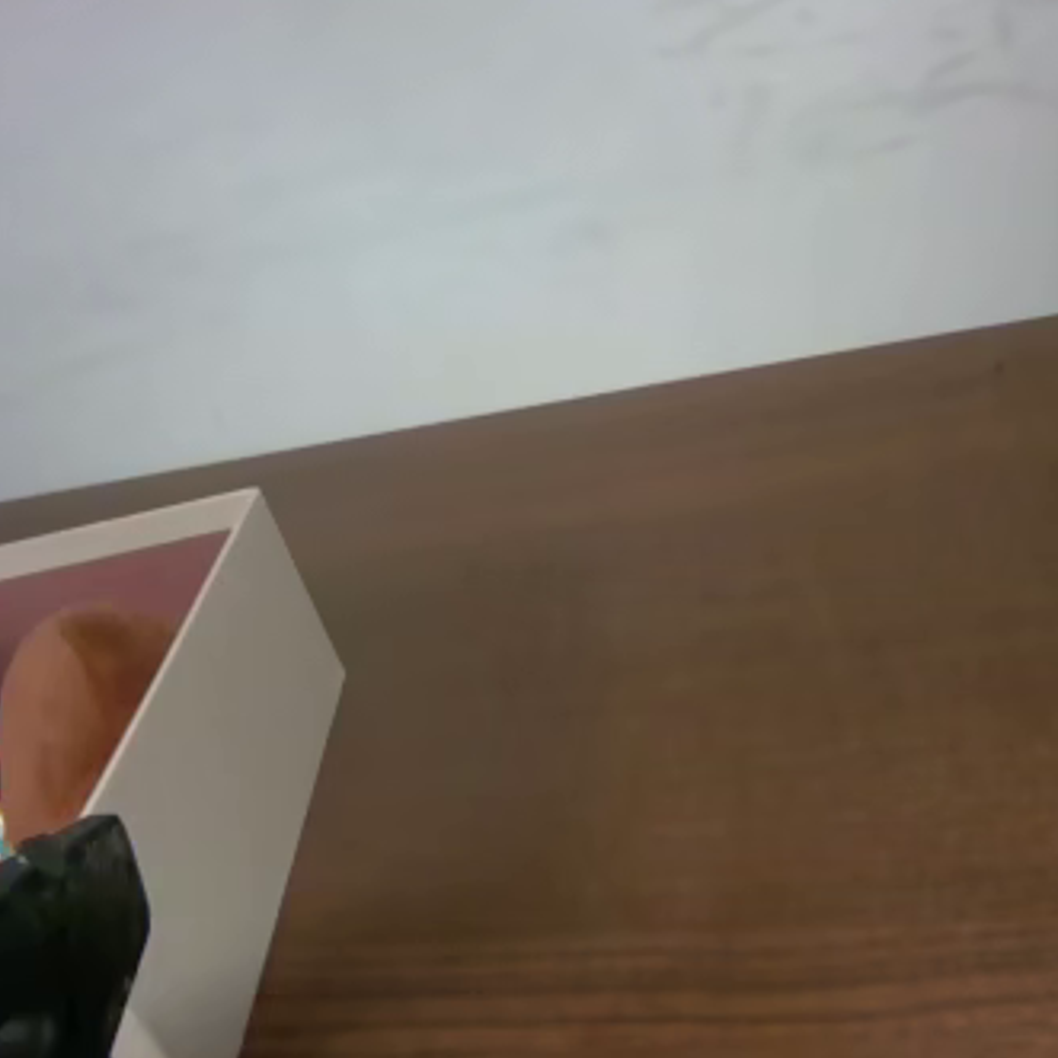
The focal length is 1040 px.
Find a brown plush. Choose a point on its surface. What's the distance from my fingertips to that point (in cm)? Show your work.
Where the fingertips would meet: pixel (637, 872), depth ≈ 9.5 cm
Brown plush: pixel (91, 653), depth ≈ 32.6 cm
Forward = object depth - fingertip depth = 32.6 - 9.5 = 23.1 cm
Right of the fingertips ≈ -17.3 cm
Down from the fingertips ≈ 1.6 cm
Total distance = sqrt(forward^2 + right^2 + down^2) = sqrt(23.1^2 + (-17.3)^2 + 1.6^2) = 28.9 cm
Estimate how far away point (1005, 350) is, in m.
0.574
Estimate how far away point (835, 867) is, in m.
0.300
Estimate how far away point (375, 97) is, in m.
0.563
